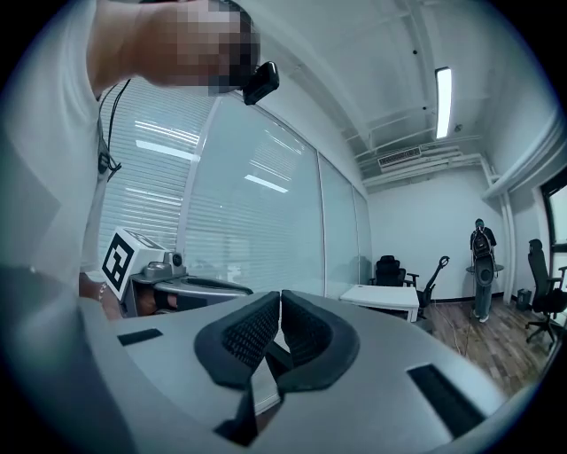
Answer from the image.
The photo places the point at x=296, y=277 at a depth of 948 mm.
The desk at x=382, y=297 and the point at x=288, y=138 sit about 1899 mm from each other.
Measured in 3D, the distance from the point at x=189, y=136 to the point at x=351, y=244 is 2078 mm.
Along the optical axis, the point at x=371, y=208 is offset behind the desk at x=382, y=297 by 1843 mm.
